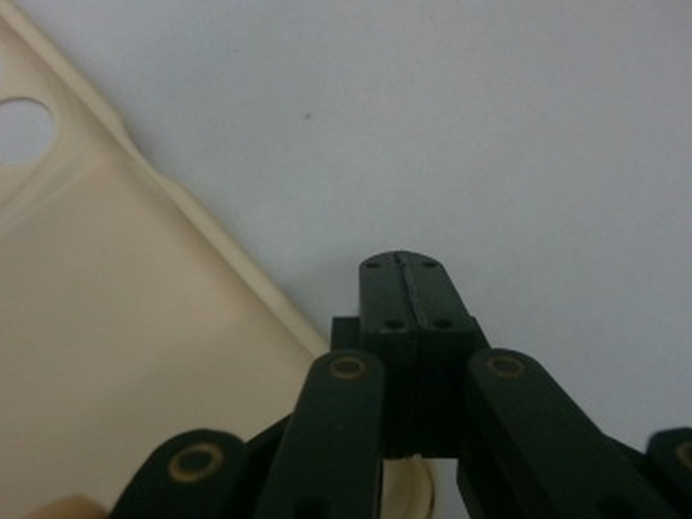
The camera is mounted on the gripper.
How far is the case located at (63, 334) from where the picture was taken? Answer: Somewhere near 104 millimeters.
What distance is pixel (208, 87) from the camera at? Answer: It's 121 millimeters away.
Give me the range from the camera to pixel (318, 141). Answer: 121 millimeters.
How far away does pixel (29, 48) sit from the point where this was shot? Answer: About 117 millimeters.
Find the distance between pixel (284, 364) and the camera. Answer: Maybe 107 millimeters.
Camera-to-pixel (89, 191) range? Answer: 111 millimeters, roughly.
